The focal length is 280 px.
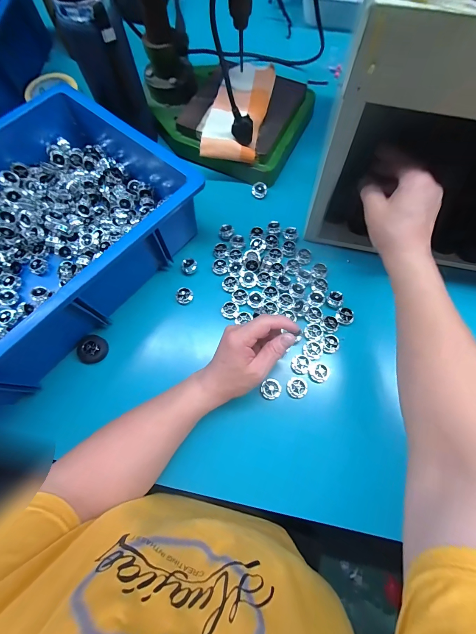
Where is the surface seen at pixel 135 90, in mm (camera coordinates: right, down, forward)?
(-171, -377, 459)

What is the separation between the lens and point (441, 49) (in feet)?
0.680

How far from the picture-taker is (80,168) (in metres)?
0.483

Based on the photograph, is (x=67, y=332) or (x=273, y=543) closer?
(x=273, y=543)

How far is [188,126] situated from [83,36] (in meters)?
0.181

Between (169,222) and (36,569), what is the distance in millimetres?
358

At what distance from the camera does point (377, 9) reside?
0.197 meters

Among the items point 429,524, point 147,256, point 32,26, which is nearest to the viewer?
point 429,524

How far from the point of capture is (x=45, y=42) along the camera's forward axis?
66.4 centimetres

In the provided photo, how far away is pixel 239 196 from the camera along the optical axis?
1.583 feet

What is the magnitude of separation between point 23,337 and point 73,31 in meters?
0.399

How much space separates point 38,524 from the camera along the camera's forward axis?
25.3cm

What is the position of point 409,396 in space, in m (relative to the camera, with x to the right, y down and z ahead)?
(0.165, 0.077, 0.266)

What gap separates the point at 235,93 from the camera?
1.611 ft

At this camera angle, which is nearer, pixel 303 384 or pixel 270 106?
pixel 303 384

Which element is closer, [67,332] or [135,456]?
[135,456]

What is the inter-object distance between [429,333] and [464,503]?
13.3cm

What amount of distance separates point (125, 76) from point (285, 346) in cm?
48.5

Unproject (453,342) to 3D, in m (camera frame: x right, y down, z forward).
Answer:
(0.189, 0.023, 0.243)

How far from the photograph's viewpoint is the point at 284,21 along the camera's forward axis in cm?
65.7

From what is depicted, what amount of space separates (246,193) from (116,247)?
0.261 m

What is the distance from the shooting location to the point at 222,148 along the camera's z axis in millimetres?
452

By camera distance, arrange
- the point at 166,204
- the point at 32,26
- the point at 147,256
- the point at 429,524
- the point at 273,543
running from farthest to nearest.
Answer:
the point at 32,26 > the point at 147,256 > the point at 166,204 > the point at 273,543 > the point at 429,524
